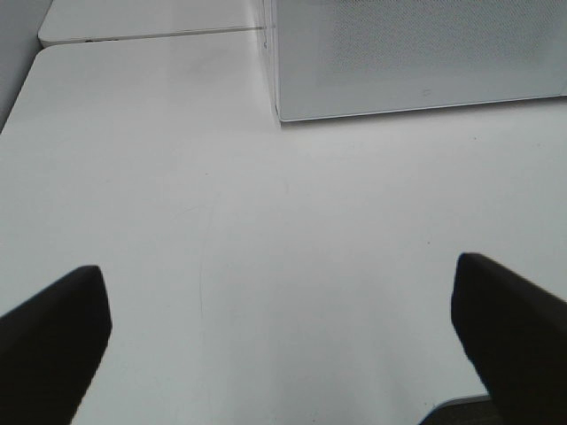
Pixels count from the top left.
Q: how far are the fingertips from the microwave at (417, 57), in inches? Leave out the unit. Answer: 17.5
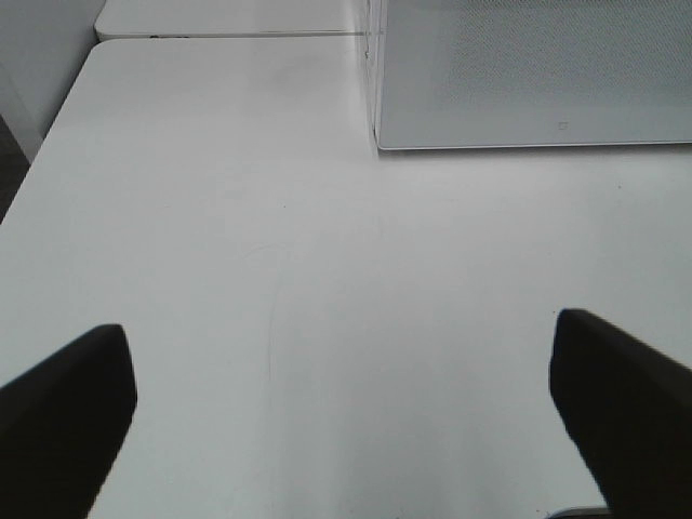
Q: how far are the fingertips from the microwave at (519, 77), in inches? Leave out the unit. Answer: 17.0
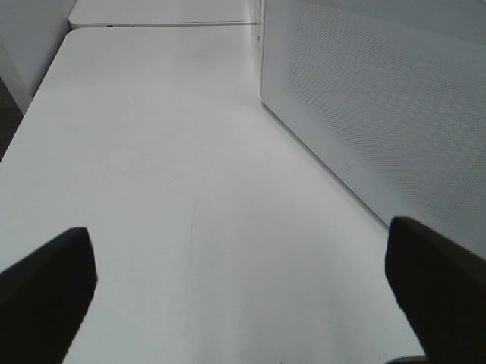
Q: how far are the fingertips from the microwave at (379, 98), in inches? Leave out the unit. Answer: 10.9
